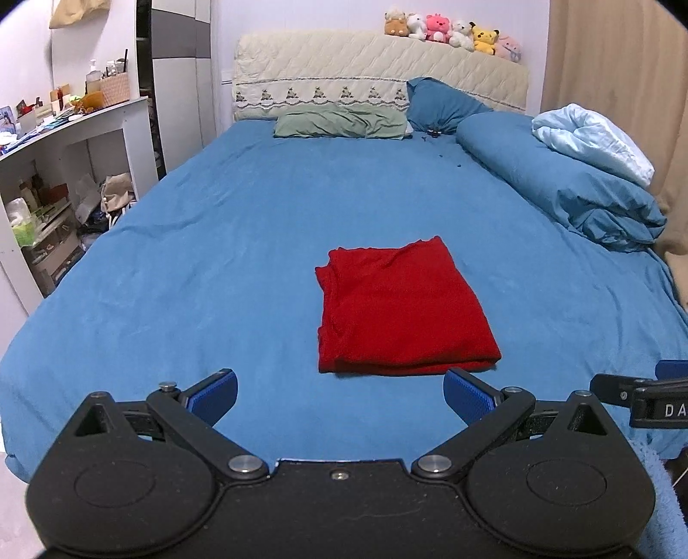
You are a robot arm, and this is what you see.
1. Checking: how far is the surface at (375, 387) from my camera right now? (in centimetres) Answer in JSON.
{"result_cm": 33.9}
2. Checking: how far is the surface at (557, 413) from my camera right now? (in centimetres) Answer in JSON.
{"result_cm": 7.5}
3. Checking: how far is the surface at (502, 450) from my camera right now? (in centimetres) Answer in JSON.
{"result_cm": 6.0}
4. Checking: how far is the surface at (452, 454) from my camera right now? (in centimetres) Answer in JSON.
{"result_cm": 6.3}
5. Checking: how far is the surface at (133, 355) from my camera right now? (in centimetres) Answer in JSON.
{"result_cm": 35.0}
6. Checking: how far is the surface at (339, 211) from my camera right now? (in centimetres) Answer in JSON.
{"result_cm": 68.6}
